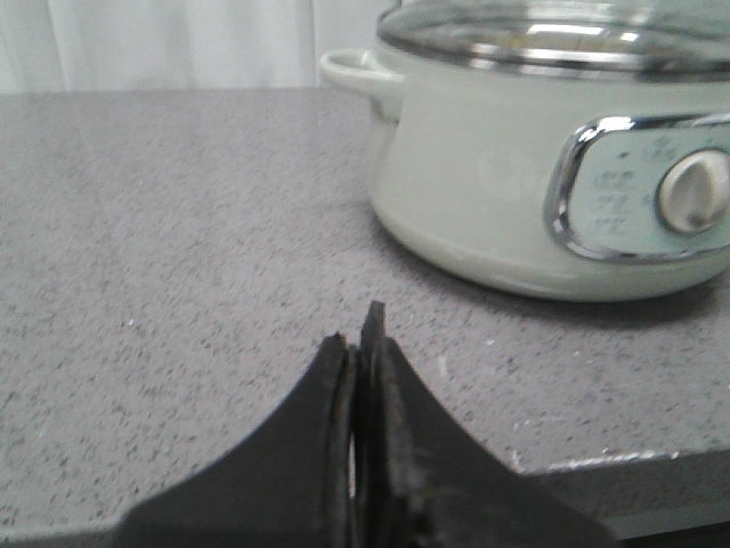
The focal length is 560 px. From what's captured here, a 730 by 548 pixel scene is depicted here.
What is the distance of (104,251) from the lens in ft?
1.232

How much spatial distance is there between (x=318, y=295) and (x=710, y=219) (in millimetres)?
204

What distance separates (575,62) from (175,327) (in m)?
0.238

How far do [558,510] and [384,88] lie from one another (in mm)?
267

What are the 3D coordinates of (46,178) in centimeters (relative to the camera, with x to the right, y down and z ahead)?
(-27.5, -6.0, 48.5)

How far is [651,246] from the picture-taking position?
0.270 meters

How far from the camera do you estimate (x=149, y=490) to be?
0.712 feet

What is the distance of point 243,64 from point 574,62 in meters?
0.583

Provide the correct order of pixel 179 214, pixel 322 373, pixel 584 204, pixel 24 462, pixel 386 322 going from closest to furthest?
pixel 322 373
pixel 24 462
pixel 584 204
pixel 386 322
pixel 179 214

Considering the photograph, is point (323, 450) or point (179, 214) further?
point (179, 214)

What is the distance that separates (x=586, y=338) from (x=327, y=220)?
20.0 centimetres

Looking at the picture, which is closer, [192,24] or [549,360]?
[549,360]

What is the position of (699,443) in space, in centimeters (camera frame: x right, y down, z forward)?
(14.0, 8.2, 23.6)

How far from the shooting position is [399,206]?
330 millimetres

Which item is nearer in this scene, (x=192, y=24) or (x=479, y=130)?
(x=479, y=130)

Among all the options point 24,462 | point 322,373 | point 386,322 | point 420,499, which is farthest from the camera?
point 386,322

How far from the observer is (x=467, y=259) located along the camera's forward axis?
0.306 metres

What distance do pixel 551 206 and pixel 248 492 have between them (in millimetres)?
237

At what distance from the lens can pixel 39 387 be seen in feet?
0.869

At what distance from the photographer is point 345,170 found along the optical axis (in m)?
0.506

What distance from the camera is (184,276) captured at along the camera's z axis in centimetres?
34.9

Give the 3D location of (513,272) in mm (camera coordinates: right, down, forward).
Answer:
(78, 12, 297)

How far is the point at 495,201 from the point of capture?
283mm
